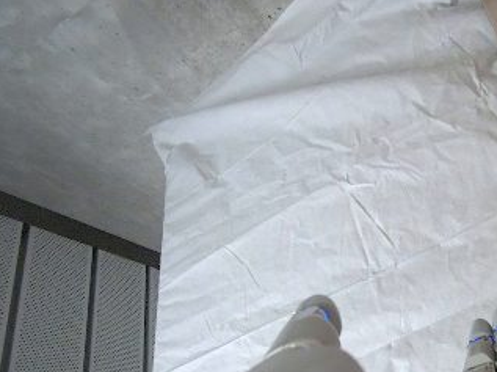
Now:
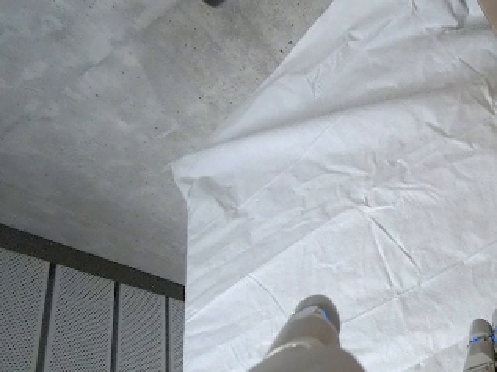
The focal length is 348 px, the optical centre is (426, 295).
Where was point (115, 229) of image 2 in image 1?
[93, 193]
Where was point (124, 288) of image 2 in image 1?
[103, 254]
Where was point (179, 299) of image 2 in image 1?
[156, 267]
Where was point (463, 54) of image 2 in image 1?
[453, 32]
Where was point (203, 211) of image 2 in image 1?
[182, 178]
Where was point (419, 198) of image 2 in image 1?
[400, 178]
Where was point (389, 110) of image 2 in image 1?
[375, 86]
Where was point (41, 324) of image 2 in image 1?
[12, 285]
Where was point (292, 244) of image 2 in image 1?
[270, 217]
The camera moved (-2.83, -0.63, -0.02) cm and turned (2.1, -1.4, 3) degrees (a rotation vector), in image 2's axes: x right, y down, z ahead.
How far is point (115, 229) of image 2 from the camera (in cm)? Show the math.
Match in image 1: (93, 193)
Lens distortion: small, but non-square pixels can throw off triangulation
Depth ≈ 125.2 cm
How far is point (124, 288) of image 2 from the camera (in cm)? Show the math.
Match in image 1: (103, 254)
Lens distortion: small
With the camera's turn undone = (103, 254) rotated by (-2.1, 1.4, -3) degrees = (118, 284)
Parallax in x = 118 - 124 = -6 px, too small to triangulate
Depth ≈ 138.2 cm
